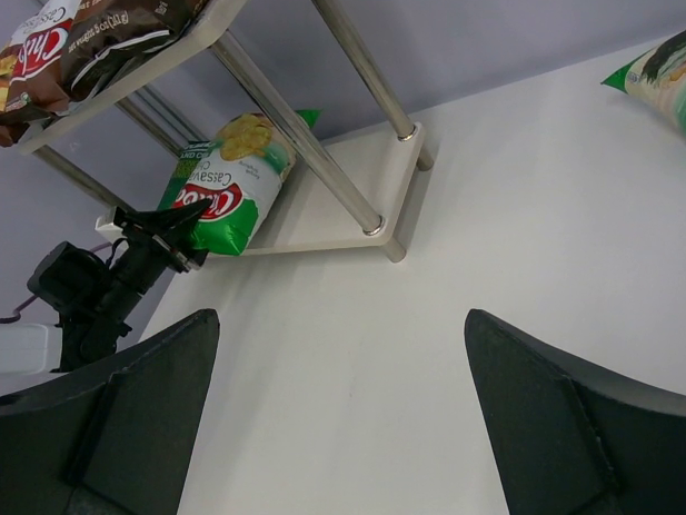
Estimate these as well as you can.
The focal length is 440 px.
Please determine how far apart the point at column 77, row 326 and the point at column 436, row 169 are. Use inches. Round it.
20
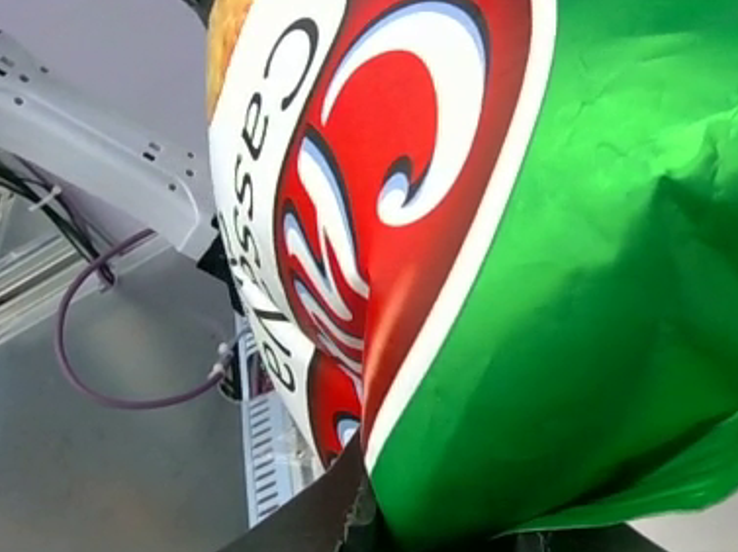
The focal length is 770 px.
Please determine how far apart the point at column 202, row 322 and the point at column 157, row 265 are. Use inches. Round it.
6
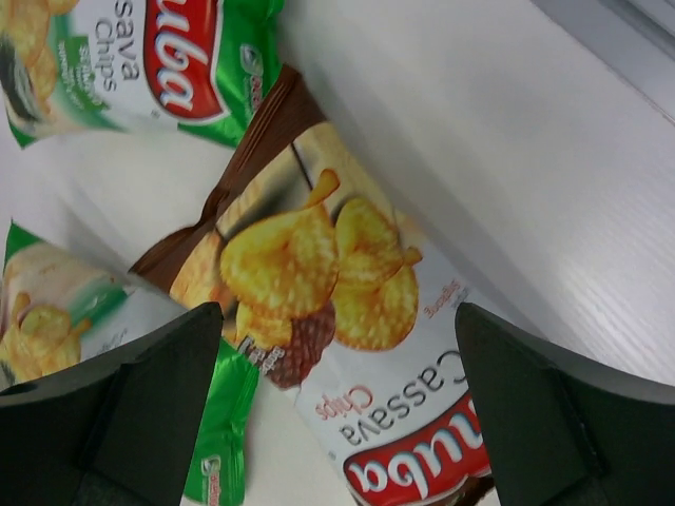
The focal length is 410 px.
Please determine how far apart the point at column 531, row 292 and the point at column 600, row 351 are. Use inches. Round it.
2
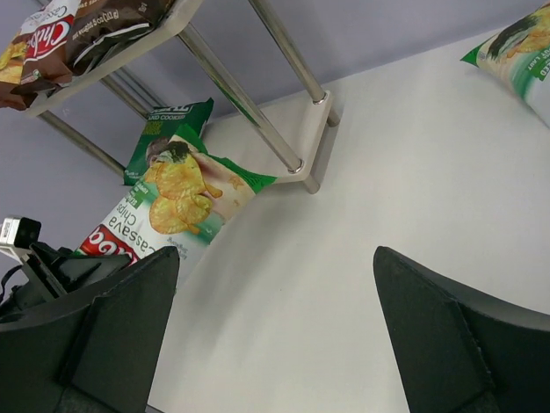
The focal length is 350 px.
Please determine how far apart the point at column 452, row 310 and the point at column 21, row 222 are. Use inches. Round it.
21
